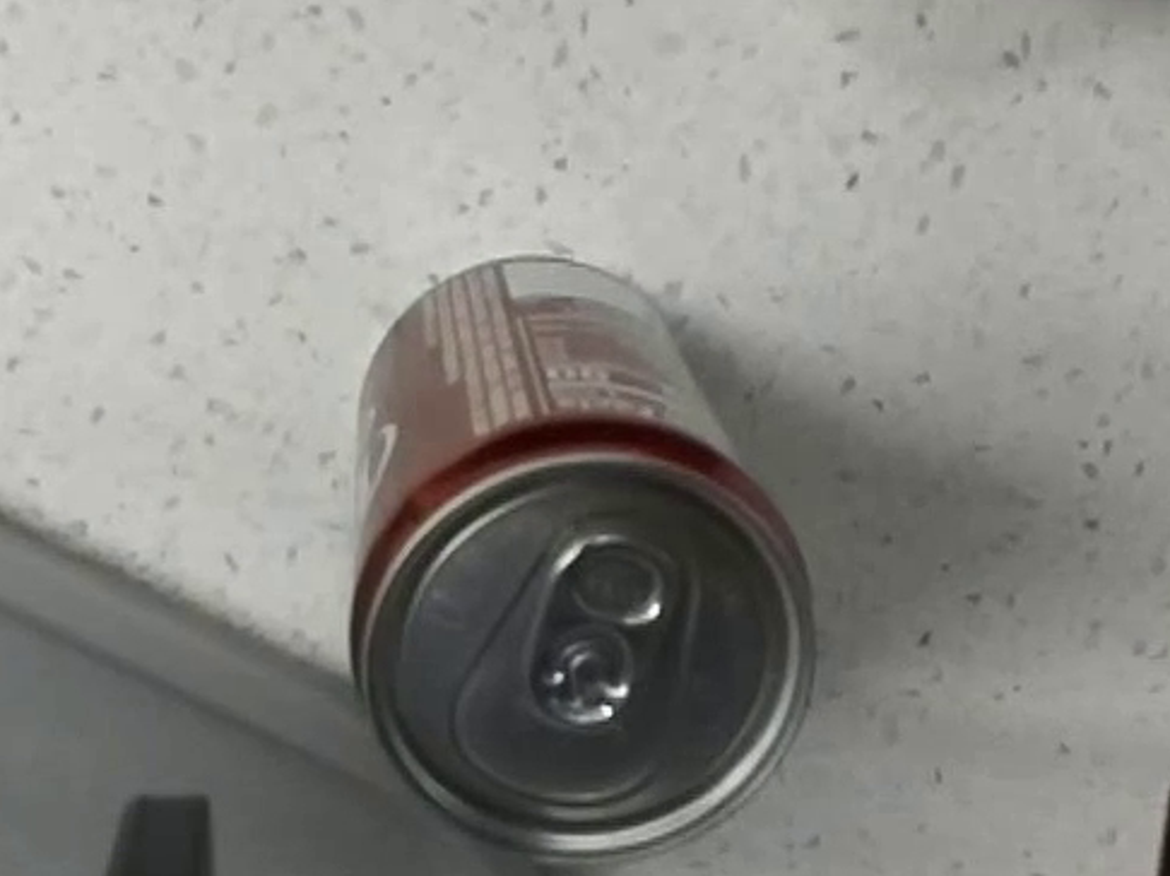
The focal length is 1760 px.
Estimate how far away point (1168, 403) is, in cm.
29.9
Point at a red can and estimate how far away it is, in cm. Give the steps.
Location: (581, 598)
Opposite edges: (357, 685), (735, 455)
Size in the image = sqrt((735 - 357)^2 + (685 - 455)^2) = 442 px
Physical size: about 5.0 cm
Depth = focal length * physical size / size in the image = 1760 * 5.0 / 442 = 19.9 cm
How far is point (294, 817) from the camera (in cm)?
33.2
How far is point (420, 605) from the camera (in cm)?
20.0
